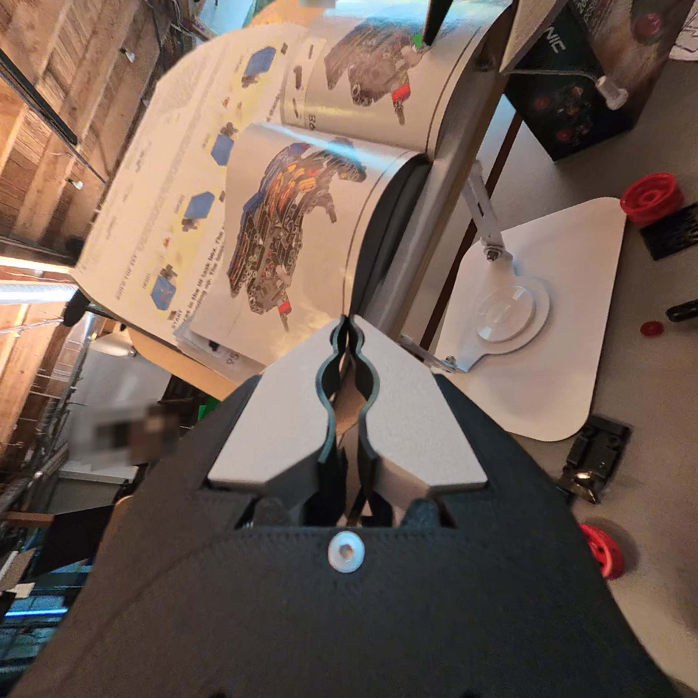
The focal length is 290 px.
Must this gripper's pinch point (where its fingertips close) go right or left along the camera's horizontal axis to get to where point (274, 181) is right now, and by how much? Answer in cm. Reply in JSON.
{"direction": "left", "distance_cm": 4.5}

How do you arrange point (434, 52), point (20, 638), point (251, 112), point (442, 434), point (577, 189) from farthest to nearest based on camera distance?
point (20, 638), point (577, 189), point (251, 112), point (434, 52), point (442, 434)

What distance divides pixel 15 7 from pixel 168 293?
16.910 feet

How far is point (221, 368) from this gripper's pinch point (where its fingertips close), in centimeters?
11.7

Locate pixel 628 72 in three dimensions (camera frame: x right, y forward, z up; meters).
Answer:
(0.237, 0.248, 0.234)

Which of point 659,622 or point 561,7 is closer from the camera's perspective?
point 561,7

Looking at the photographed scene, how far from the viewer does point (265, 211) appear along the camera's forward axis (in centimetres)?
17.9

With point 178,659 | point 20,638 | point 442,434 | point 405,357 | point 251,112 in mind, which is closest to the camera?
point 178,659

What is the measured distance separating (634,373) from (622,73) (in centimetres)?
25.2

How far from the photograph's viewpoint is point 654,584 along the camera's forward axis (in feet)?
0.549

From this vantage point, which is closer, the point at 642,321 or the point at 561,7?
the point at 561,7

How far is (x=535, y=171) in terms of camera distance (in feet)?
1.135

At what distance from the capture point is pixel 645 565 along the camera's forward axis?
0.565 ft

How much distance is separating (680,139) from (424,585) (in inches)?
14.79

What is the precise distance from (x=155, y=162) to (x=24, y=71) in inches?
188.44

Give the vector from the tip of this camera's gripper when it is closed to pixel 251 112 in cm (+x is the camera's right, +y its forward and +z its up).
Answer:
(-8.2, 9.3, 18.2)

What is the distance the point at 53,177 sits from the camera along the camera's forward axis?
4004mm

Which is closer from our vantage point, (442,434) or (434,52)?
(442,434)

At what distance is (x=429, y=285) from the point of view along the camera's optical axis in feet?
1.436

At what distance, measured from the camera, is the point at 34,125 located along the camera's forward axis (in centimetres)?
356.3

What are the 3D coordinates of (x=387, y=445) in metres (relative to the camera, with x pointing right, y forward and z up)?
(0.009, 0.072, -0.024)

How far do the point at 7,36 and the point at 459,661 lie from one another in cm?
531.0

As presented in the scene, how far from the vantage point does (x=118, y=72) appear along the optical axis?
4586 millimetres

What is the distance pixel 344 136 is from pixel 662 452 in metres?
0.287

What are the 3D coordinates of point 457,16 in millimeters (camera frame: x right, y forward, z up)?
(59, 160, 181)

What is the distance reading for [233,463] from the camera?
6.8 centimetres

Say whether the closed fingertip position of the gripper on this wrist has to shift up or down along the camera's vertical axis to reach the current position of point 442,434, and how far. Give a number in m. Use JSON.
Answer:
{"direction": "down", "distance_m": 0.037}
